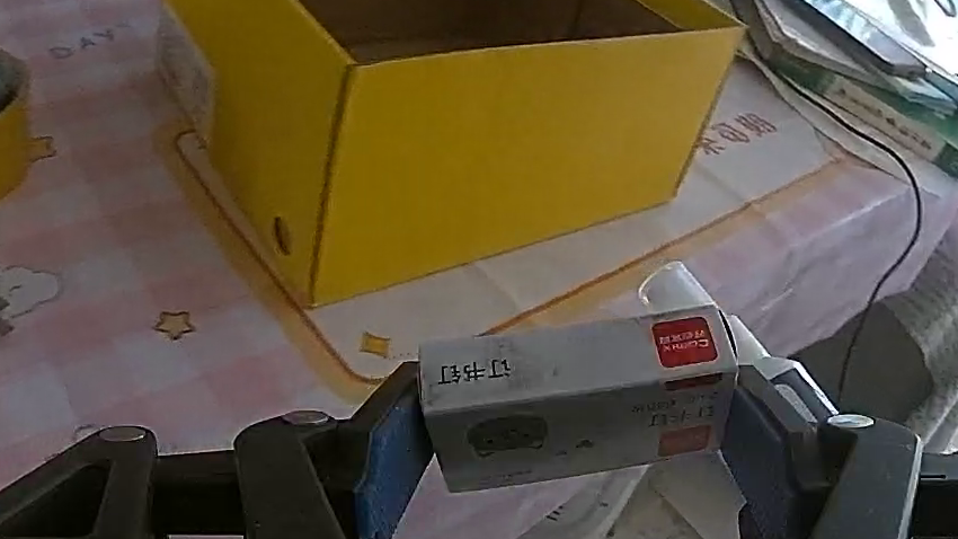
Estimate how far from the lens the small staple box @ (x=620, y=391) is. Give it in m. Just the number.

0.131

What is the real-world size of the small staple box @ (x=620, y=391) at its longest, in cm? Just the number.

5.0

